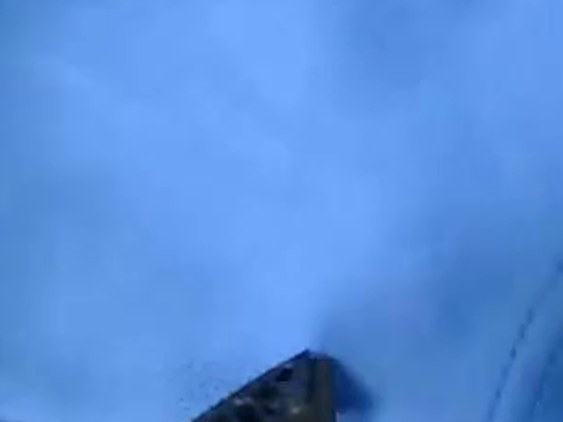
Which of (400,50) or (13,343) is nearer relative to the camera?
(400,50)

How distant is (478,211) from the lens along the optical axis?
0.122 m

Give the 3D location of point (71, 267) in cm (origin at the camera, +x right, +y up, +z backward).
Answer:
(-3.4, -0.9, -14.0)

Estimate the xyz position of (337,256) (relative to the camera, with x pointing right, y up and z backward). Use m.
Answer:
(0.009, -0.007, -0.130)

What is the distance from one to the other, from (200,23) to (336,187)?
0.099ft

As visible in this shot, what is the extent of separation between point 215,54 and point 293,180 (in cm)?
2.1

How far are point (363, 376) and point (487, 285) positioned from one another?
0.026 meters

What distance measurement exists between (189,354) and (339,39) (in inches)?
2.28

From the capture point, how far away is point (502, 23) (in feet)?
0.373

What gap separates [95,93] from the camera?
0.130m

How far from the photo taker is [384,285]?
129 mm

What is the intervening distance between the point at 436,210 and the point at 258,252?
0.029 meters

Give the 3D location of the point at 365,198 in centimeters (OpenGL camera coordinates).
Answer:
(1.3, 0.2, -12.5)

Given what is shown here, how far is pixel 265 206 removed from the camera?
13.0cm

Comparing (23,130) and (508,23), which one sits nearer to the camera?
(508,23)

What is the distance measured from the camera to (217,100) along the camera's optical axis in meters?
0.127

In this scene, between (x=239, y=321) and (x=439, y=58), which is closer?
(x=439, y=58)

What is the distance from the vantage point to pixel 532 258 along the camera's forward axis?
0.123 m

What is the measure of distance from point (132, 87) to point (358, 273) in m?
0.044

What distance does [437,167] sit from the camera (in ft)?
0.399

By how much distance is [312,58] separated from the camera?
0.121 metres
